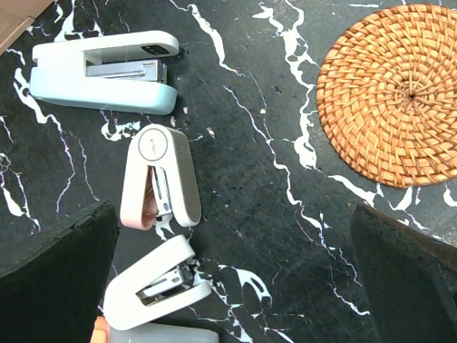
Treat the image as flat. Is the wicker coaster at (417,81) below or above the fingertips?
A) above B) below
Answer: A
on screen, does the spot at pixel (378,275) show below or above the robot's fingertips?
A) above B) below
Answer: B
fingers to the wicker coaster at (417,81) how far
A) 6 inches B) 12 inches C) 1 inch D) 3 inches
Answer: A
